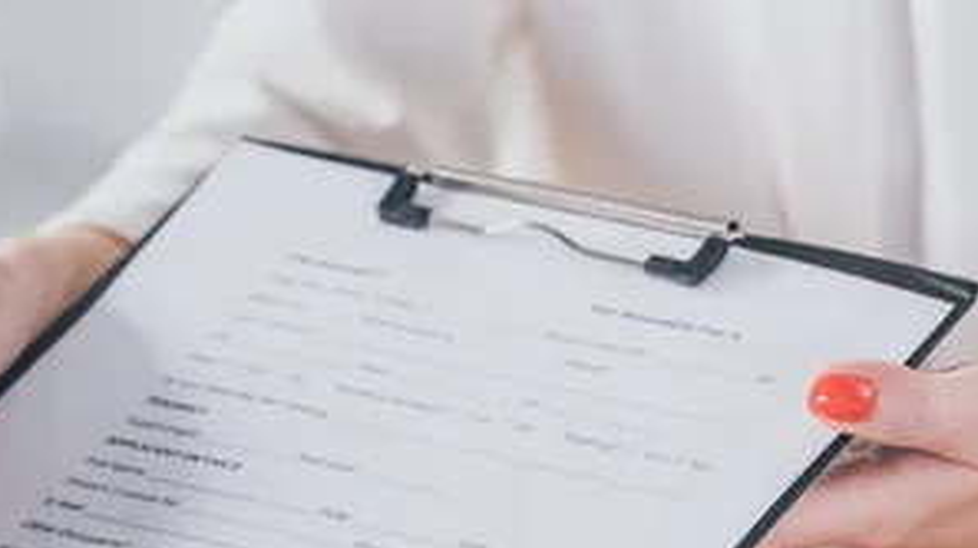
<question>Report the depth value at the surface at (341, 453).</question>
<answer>1.010 m</answer>
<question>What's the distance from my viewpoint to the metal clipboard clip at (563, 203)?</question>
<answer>1.059 m</answer>
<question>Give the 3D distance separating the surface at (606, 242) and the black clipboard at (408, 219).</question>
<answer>0.054 m</answer>
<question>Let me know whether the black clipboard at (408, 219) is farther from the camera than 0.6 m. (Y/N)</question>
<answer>Y</answer>
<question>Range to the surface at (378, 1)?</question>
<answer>1.284 m</answer>
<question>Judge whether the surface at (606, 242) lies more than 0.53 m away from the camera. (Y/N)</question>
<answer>Y</answer>
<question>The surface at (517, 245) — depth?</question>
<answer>1.052 m</answer>
